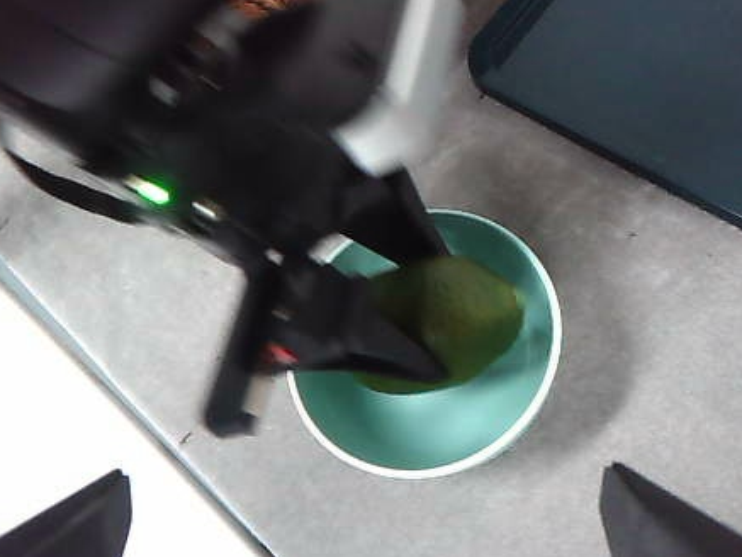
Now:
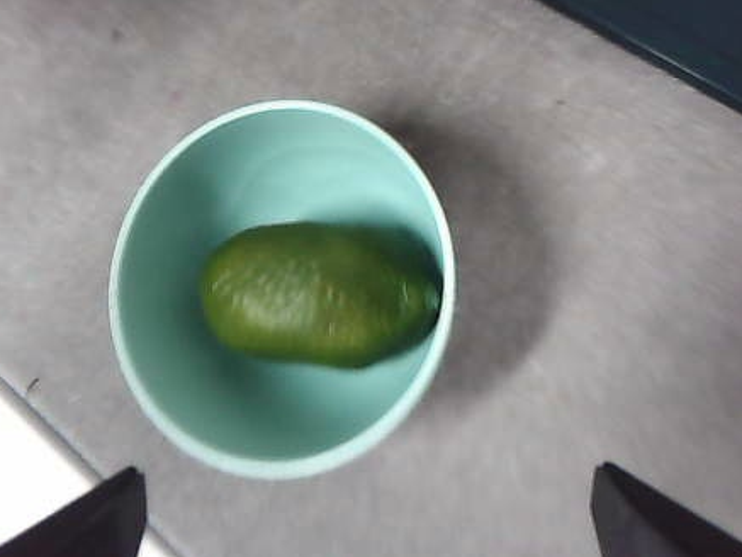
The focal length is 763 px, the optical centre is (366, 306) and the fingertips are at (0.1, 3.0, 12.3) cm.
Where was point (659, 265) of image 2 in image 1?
[714, 354]
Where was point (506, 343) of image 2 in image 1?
[590, 412]
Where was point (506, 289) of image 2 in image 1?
[590, 370]
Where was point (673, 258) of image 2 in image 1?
[725, 349]
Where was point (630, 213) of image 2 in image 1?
[690, 314]
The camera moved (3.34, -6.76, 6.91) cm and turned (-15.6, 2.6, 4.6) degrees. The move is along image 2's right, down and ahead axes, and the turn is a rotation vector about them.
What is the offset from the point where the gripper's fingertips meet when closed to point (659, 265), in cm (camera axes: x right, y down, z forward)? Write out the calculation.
Same point in image 1: (714, 354)
Lens distortion: small
Corrected for the turn = (714, 354) rotated by (15.6, -2.6, -4.6) degrees = (675, 118)
Shift in y = 118 - 265 = -147 px
Pixels from centre = 118 - 306 = -188 px
Depth = (focal length * move down - pixels from centre * move ahead) / shift = (763 * (-6.76) - (-188) * 6.91) / (-147) = (-5157.88 - (-1299.08)) / (-147) = -3858.8 / (-147) = 26.3 cm
Right of the camera = (x - centre x) * depth / focal length = (659 - 366) * 26.3 / 763 = 10.1 cm
Down from the camera = (y - centre y) * depth / focal length = (265 - 306) * 26.3 / 763 = -1.4 cm
Offset = (right, down, depth) - fingertips = (10.1, -1.4, 26.3) - (0.1, 3.0, 12.3) = (10.0, -4.4, 14.0) cm
If I closed now, would that point be between the fingertips? no
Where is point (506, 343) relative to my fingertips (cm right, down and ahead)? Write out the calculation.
Same point in image 1: (590, 412)
Lens distortion: small
Corrected for the turn = (590, 412) rotated by (15.6, -2.6, -4.6) degrees = (553, 186)
Shift in y = 186 - 343 = -157 px
Pixels from centre = 186 - 306 = -120 px
Depth = (focal length * move down - pixels from centre * move ahead) / shift = (763 * (-6.76) - (-120) * 6.91) / (-157) = (-5157.88 - (-829.2)) / (-157) = -4328.68 / (-157) = 27.6 cm
Right of the camera = (x - centre x) * depth / focal length = (506 - 366) * 27.6 / 763 = 5.1 cm
Down from the camera = (y - centre y) * depth / focal length = (343 - 306) * 27.6 / 763 = 1.3 cm
Offset = (right, down, depth) - fingertips = (5.1, 1.3, 27.6) - (0.1, 3.0, 12.3) = (5.0, -1.7, 15.3) cm
If I closed now, would that point be between the fingertips? no
